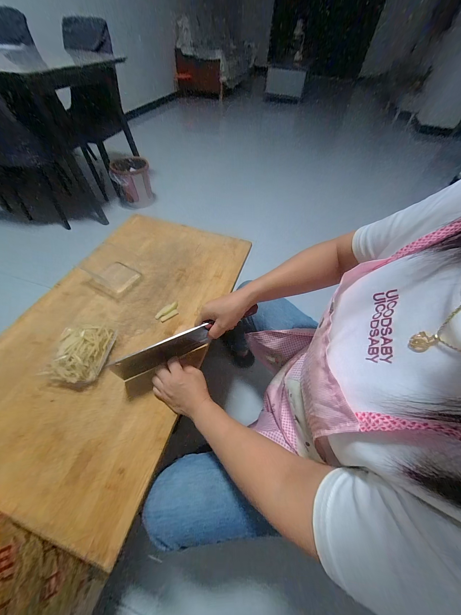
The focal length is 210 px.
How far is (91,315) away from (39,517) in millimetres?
357

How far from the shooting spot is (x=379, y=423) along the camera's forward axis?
16.2cm

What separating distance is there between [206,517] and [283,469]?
0.18 metres

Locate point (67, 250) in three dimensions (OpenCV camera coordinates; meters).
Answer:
(-1.189, -0.419, 1.533)

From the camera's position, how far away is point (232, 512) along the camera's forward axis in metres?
0.33

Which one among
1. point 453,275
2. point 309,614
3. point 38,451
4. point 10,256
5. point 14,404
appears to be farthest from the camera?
point 10,256

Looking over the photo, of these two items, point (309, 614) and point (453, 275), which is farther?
point (309, 614)

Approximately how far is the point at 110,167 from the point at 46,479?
5.426 feet

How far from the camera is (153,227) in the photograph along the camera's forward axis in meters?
0.73

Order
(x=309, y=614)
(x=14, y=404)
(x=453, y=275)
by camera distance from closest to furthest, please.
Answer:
(x=453, y=275) < (x=14, y=404) < (x=309, y=614)

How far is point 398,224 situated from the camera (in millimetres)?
264

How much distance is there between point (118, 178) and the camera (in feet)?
4.71

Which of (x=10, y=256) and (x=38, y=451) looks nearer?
(x=38, y=451)

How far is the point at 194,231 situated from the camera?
2.477ft

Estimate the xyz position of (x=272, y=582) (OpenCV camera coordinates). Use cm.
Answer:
(13.6, 89.0, 68.1)

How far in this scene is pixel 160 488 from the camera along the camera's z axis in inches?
13.59

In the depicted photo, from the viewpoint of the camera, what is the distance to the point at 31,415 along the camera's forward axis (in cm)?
39.3

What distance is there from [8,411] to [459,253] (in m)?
0.69

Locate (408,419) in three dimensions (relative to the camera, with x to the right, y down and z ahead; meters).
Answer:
(0.125, 0.079, 0.148)

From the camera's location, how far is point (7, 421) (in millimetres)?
386

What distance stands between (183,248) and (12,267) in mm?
1522

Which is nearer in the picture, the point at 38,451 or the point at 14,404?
the point at 38,451

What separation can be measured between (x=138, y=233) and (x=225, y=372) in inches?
24.74
